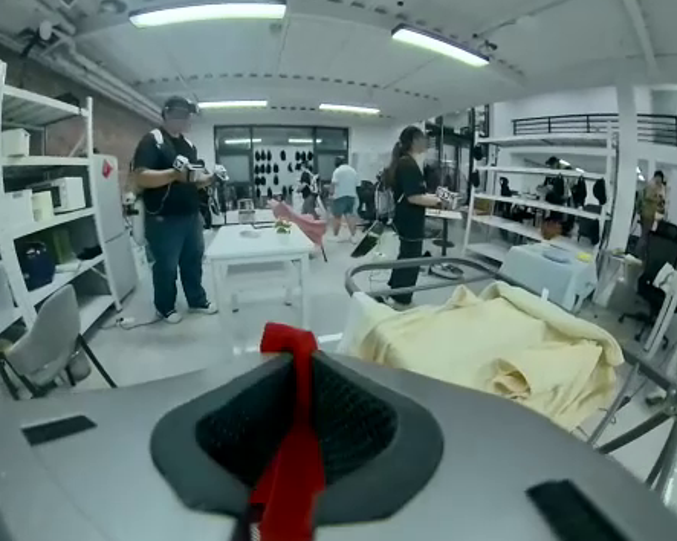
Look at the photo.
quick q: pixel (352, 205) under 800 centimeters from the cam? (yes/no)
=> yes
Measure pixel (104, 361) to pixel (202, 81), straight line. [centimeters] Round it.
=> 384
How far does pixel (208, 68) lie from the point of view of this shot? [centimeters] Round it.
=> 215
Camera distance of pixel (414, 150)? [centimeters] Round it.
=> 167
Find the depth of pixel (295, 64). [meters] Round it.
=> 2.44
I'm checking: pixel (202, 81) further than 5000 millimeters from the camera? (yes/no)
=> no
